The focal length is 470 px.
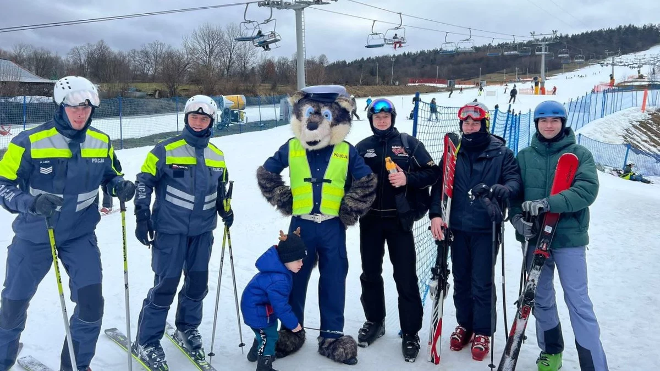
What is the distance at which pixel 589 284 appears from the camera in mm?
5203

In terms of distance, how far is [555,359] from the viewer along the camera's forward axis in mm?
3357

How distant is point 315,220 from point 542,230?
1556mm

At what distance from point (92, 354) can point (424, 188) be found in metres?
2.66

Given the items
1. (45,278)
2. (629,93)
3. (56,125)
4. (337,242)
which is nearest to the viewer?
(56,125)

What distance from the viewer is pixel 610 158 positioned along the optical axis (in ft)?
64.3

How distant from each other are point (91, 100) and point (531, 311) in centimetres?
344

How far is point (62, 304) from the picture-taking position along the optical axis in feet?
9.36

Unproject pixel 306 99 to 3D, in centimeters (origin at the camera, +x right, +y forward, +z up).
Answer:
(-18, 364, 67)

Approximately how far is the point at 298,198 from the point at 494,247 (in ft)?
4.73

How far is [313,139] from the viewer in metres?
3.45

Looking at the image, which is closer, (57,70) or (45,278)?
(45,278)

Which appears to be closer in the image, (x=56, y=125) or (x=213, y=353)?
(x=56, y=125)

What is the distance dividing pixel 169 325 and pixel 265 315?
124 centimetres

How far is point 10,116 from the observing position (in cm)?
1720

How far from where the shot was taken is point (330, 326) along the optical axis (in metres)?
3.56

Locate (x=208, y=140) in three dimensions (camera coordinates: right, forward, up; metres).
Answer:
(-0.87, 3.37, 0.32)

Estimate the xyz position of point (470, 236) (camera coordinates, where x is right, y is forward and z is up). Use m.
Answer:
(1.07, 3.57, -0.38)

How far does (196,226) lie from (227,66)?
49.4 metres

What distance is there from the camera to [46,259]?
299 cm

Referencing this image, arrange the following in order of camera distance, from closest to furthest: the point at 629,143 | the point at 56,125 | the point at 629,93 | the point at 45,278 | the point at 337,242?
the point at 56,125 < the point at 337,242 < the point at 45,278 < the point at 629,143 < the point at 629,93

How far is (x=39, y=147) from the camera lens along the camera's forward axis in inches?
112

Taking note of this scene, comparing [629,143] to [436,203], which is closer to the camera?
[436,203]
